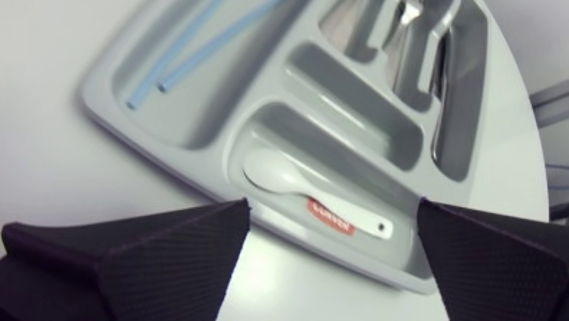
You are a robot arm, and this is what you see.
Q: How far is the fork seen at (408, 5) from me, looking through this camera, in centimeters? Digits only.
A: 30.8
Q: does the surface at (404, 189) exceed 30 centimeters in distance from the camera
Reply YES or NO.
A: NO
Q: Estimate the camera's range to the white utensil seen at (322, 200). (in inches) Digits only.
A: 9.2
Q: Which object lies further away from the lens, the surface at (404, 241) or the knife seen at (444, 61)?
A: knife seen at (444, 61)
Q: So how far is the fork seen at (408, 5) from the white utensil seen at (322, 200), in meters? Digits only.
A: 0.236
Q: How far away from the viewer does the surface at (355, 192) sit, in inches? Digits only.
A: 9.7
